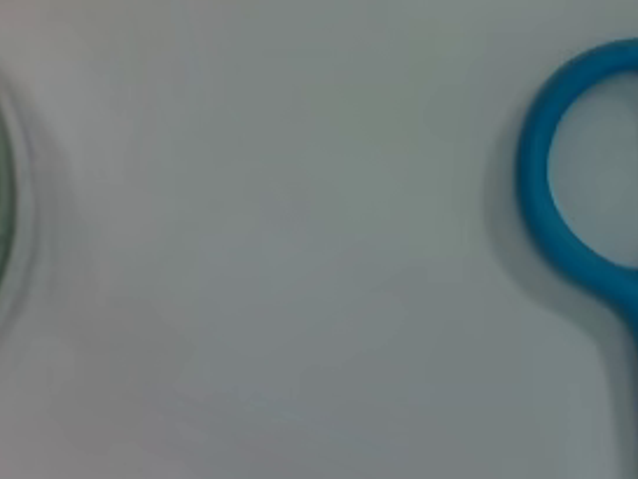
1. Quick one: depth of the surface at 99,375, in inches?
7.4
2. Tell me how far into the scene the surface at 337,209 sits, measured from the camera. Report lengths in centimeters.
18.9
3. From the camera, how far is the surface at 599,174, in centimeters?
18.8
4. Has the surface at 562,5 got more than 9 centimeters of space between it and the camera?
Yes.
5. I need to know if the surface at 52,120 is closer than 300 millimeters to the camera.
Yes.
